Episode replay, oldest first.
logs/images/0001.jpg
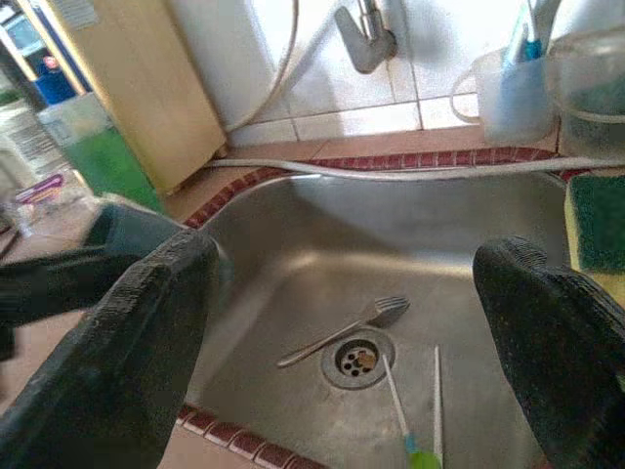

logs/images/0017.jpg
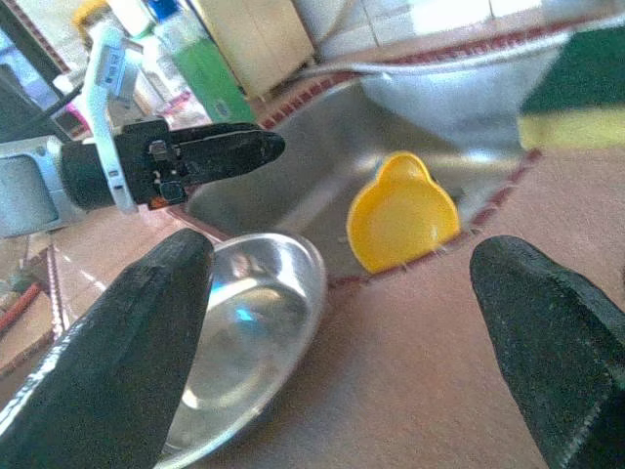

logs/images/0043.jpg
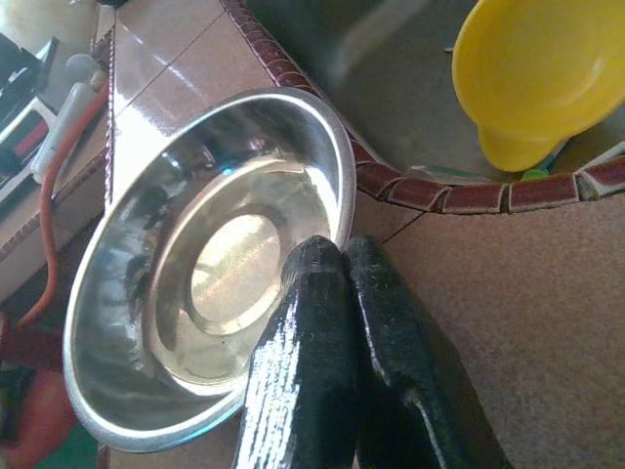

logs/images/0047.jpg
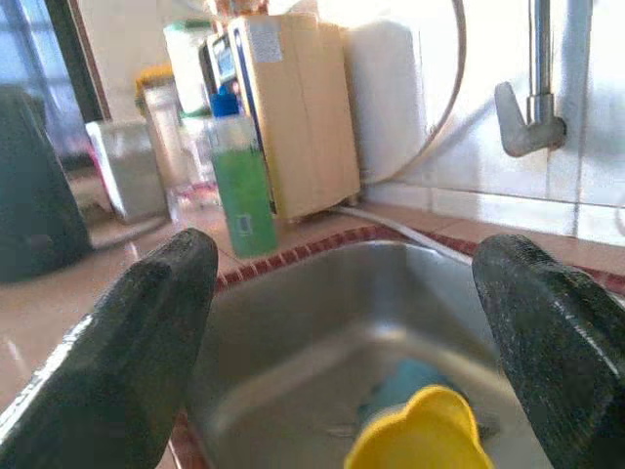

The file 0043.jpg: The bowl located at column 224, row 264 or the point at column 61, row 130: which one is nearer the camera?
The bowl located at column 224, row 264 is in front.
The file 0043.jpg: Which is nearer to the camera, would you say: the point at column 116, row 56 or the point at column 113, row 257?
The point at column 113, row 257 is closer.
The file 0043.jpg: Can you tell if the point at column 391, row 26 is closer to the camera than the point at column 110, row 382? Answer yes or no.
No.
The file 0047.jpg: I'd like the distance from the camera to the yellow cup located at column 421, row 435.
About 0.282 metres.
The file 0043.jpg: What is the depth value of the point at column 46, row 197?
0.677 metres, roughly.
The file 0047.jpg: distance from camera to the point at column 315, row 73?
0.543 metres.
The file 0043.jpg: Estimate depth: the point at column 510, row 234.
About 0.111 metres from the camera.
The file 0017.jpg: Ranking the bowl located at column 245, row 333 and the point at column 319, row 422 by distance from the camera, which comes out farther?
The bowl located at column 245, row 333 is deeper.
